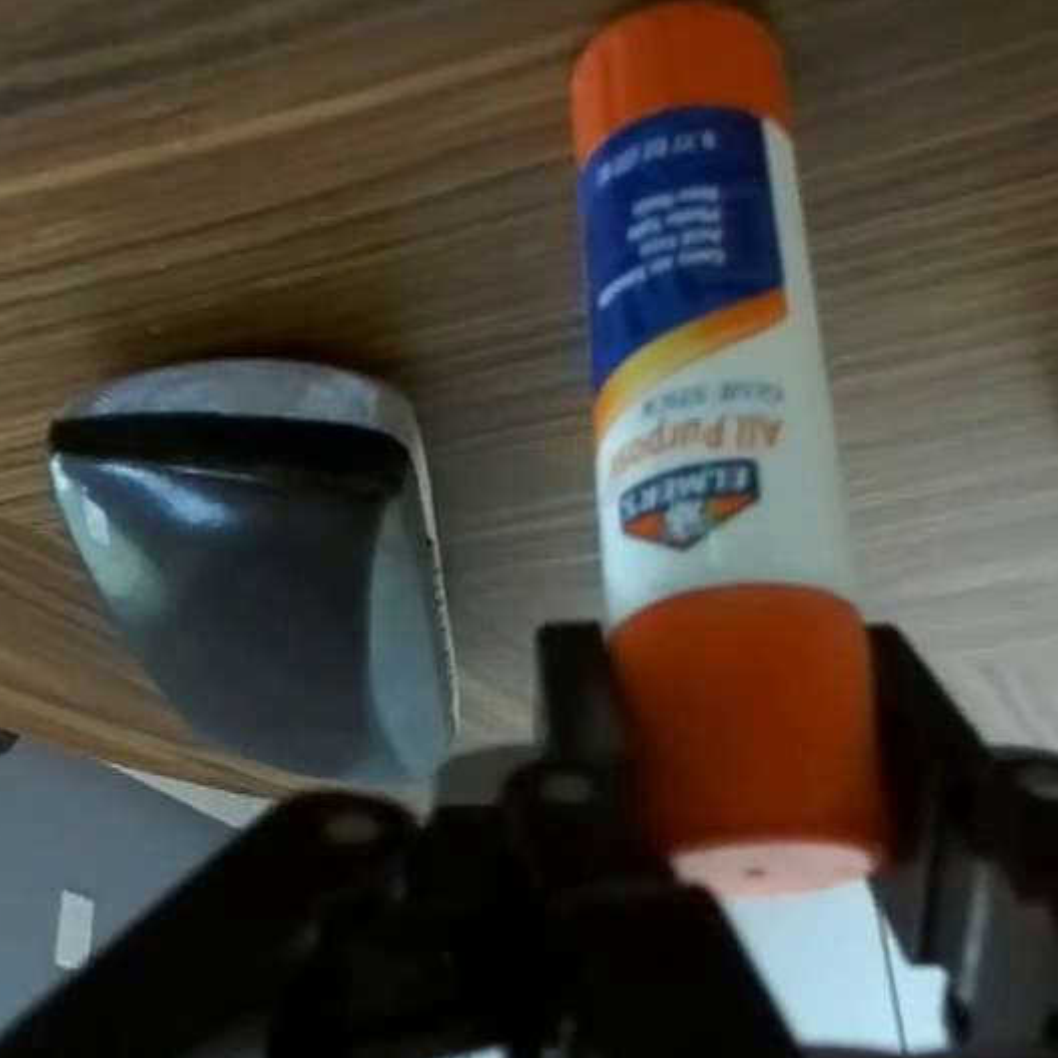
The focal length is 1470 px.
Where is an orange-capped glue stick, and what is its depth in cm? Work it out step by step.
Position in the image: (738, 638)
Edges: (598, 466), (834, 432)
Apparent size = √((834 − 598)² + (466 − 432)²) = 238 px
Real size ≈ 2.6 cm
Depth = focal length × real size ÷ apparent size = 1470 × 2.6 ÷ 238 = 16.1 cm
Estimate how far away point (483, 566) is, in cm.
33.4
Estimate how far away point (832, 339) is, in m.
0.252
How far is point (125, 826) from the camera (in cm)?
275.4
